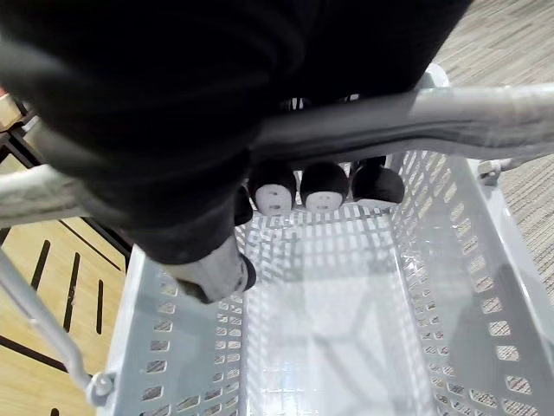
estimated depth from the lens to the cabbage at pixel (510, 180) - no cabbage in this image
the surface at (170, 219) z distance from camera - 0.064 meters
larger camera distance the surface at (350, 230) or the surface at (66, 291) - the surface at (66, 291)
